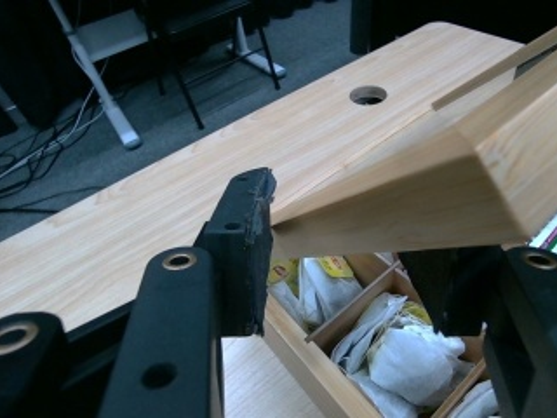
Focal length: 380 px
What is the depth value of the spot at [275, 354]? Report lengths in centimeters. 27.2 centimeters
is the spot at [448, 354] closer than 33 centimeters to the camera Yes
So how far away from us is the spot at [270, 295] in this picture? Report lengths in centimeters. 22.9 centimeters
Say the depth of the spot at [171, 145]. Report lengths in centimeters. 167.0 centimeters
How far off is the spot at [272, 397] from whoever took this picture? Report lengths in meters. 0.259 meters
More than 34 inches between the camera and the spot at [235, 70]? Yes
